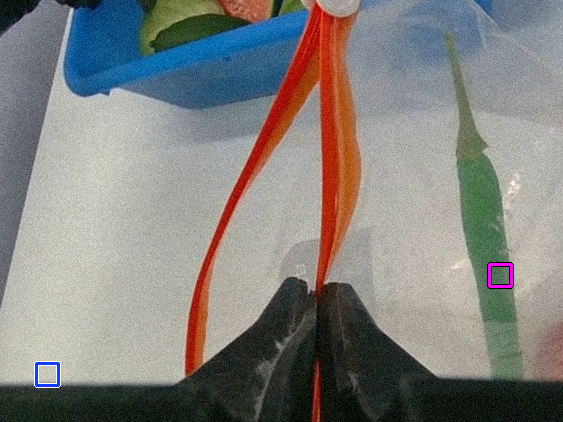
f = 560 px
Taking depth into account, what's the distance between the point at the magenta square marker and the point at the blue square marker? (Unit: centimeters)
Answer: Around 52.9 centimetres, point to point.
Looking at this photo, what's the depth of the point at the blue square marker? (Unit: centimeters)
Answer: 65.5 centimetres or so.
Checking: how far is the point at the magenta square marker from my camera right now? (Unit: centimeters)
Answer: Looks like 35.5 centimetres.
